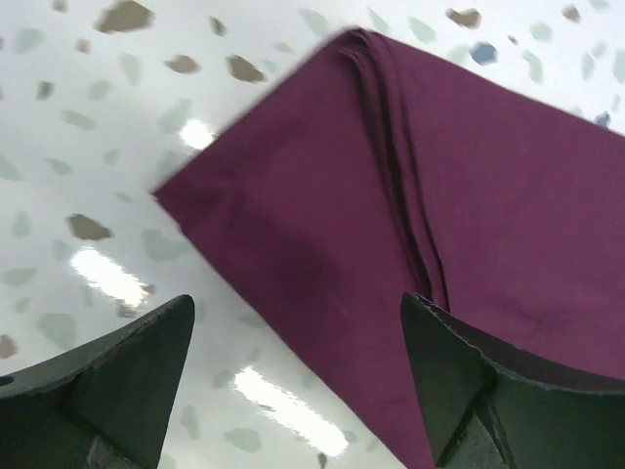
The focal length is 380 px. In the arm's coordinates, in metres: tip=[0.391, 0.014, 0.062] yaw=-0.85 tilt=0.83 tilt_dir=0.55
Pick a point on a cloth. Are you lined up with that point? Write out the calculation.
Cloth: at (389, 175)
Where the gripper would land if it went straight down: (284, 282)
Gap right in the image ≈ 0.054 m
Gap up in the image ≈ 0.056 m
Image right, in the arm's axes = (cos(yaw), sin(yaw)) = (cos(-0.85), sin(-0.85)) = (0.660, -0.751)
Image up, in the arm's axes = (-sin(yaw), cos(yaw)) = (0.751, 0.660)
Move = gap right × image right + gap up × image up = 0.054 × (0.660, -0.751) + 0.056 × (0.751, 0.660) = (0.078, -0.004) m
Target = tip + move = (0.391, 0.014) + (0.078, -0.004) = (0.469, 0.010) m
Distance to move = √(0.078² + (-0.004)²) = 0.078 m
Lined up (within 0.02 m)? 0.078 ≥ 0.02, so no
